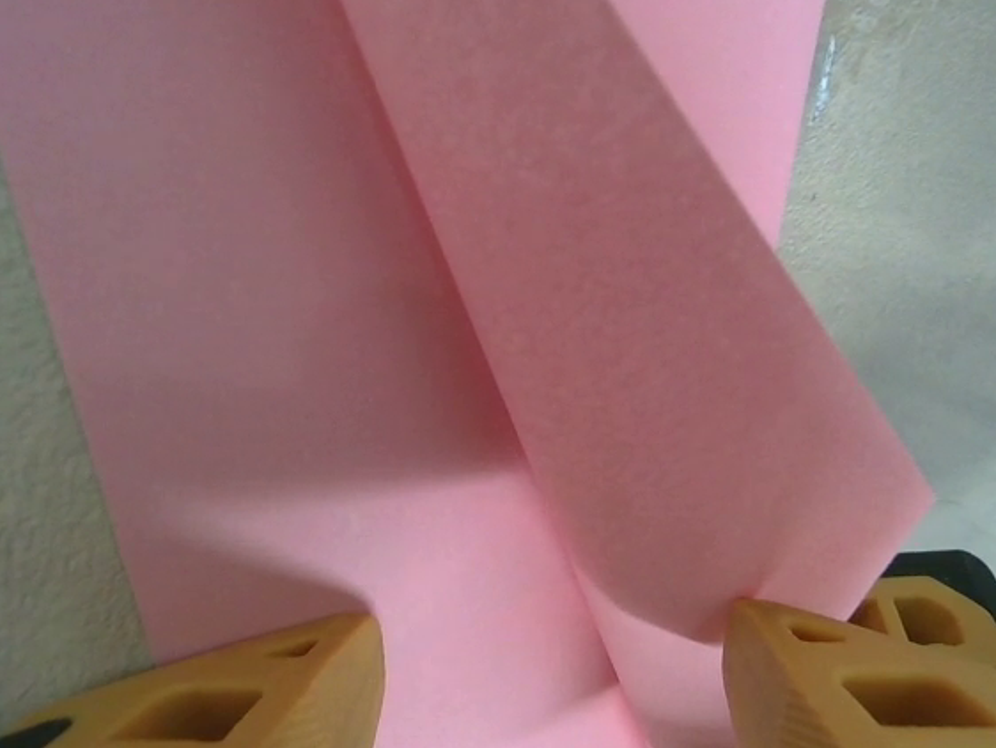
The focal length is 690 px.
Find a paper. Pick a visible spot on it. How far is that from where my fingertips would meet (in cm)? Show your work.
Where the fingertips would meet: pixel (544, 634), depth ≈ 9.4 cm
Paper: pixel (307, 447), depth ≈ 7.6 cm
Ahead = object depth − fingertip depth = 7.6 − 9.4 = -1.8 cm
Right of the fingertips ≈ -2.6 cm
Down from the fingertips ≈ -2.7 cm
Straight-line distance = √(ahead² + right² + down²) = √((-1.8)² + (-2.6)² + (-2.7)²) = 4.2 cm
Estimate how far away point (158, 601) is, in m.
0.073
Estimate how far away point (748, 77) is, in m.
0.095
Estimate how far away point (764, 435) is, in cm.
9.0
